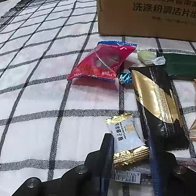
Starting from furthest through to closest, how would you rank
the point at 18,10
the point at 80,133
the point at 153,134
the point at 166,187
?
the point at 18,10
the point at 80,133
the point at 153,134
the point at 166,187

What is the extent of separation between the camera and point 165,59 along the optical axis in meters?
0.187

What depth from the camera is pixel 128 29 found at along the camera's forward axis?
0.793 ft

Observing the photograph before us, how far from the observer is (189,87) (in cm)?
17.4

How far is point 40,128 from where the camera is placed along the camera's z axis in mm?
155

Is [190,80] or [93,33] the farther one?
[93,33]

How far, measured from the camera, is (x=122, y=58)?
0.612ft

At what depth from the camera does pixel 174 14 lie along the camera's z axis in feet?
0.681

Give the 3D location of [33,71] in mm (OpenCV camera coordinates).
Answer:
(-88, -35, 213)

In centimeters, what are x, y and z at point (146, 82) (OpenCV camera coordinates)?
(4.5, -1.5, 14.9)

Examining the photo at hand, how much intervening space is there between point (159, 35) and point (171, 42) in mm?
23

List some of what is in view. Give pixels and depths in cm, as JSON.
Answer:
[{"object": "white-and-gold candy", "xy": [128, 143], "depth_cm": 12.2}, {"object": "checked cloth", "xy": [24, 80], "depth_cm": 20.2}]

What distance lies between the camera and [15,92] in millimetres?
190

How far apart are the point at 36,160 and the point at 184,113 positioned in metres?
0.149

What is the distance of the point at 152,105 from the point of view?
13.7cm

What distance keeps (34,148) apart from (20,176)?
0.030m

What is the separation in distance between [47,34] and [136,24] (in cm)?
15.9

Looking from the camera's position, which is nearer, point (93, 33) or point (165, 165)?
point (165, 165)
